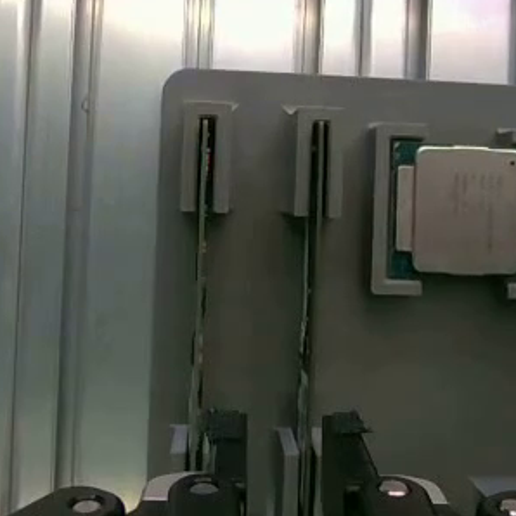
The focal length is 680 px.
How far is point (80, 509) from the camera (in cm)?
9.9
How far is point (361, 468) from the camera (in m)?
0.120
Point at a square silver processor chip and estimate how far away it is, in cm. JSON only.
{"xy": [470, 187], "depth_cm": 22.9}
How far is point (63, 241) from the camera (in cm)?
23.7
